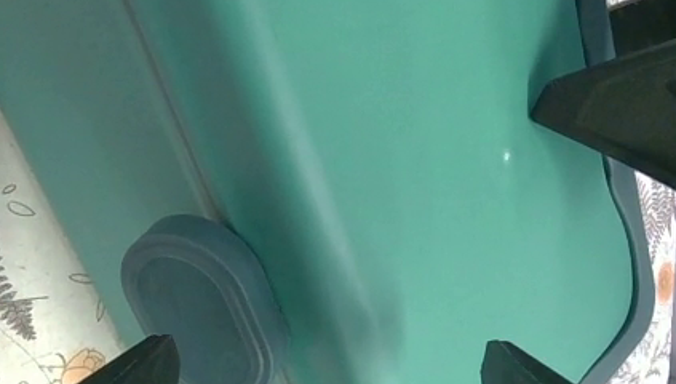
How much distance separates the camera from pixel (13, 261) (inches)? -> The camera is 9.8 inches from pixel (13, 261).
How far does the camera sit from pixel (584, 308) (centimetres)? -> Its depth is about 22.6 centimetres.
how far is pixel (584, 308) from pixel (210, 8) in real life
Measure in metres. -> About 0.160 metres.
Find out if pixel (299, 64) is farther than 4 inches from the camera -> yes
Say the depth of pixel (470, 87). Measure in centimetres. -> Looks like 17.9 centimetres.
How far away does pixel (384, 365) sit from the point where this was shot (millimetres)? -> Looks like 160 millimetres.
